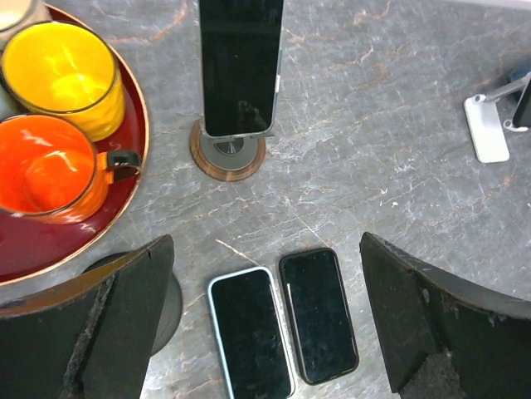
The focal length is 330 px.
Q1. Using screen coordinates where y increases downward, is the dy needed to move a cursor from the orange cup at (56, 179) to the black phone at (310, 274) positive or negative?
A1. positive

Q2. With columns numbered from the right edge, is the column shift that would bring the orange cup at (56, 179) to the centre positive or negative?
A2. negative

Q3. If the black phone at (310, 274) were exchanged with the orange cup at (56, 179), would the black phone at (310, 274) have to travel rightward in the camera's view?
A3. no

